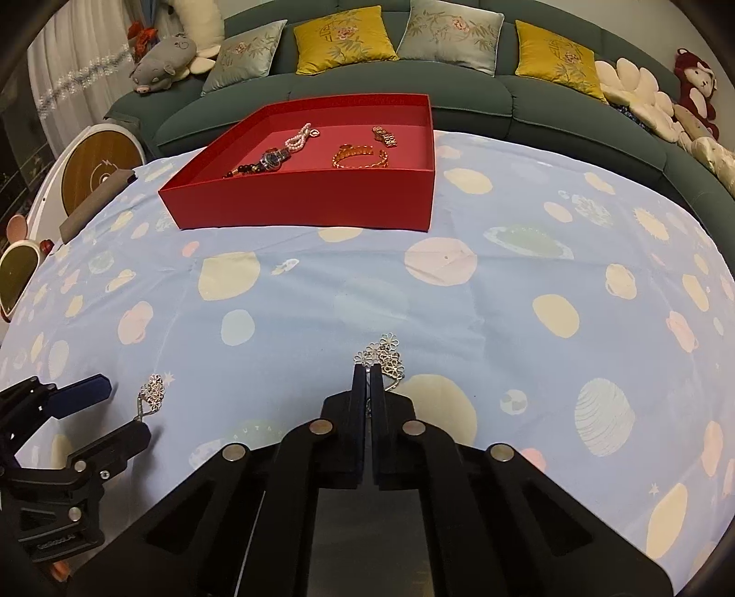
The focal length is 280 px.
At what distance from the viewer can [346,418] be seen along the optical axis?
0.282ft

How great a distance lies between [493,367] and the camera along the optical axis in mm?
132

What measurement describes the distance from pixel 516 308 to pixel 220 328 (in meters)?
0.181

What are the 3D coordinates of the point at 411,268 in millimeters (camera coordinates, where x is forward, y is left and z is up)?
(177, -28, 18)

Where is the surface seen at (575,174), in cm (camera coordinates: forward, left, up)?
(25.2, -25.5, 15.1)

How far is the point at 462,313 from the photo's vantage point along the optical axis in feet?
0.505

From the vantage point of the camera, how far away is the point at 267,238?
0.678ft

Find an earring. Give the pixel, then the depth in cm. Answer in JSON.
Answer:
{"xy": [384, 355], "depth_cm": 14.3}

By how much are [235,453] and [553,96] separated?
108.5 cm

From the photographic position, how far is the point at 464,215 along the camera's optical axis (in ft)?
0.678

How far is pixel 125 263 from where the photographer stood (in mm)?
217

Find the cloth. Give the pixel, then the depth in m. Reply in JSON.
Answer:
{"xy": [321, 294], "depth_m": 0.170}

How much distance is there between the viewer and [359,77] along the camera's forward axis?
706mm

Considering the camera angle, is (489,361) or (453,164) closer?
(489,361)

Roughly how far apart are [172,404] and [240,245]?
13.0 cm

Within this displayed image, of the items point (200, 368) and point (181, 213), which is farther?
point (181, 213)

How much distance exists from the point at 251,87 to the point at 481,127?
849 millimetres

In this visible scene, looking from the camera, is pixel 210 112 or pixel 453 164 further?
pixel 210 112

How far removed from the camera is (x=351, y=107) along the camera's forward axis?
12.73 inches
